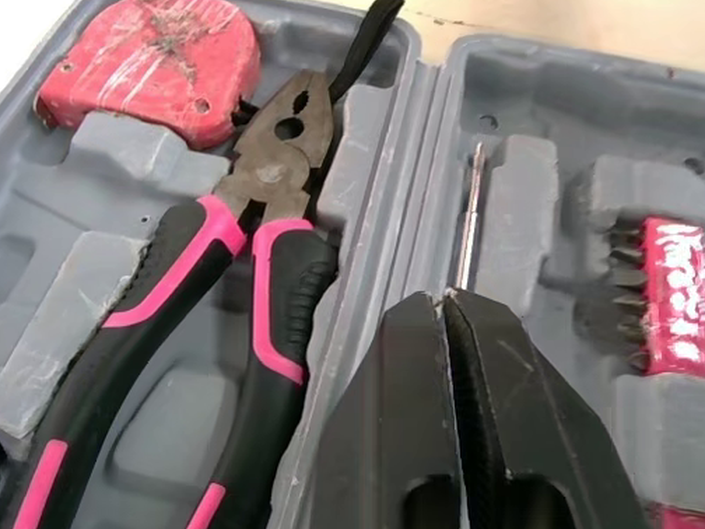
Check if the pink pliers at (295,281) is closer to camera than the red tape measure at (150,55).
yes
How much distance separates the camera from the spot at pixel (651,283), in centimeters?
~12.7 cm
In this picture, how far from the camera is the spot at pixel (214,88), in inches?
~6.4 in
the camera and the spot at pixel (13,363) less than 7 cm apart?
no
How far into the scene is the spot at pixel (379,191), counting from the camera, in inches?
~5.3 in
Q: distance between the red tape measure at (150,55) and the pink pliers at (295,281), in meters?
~0.088 m
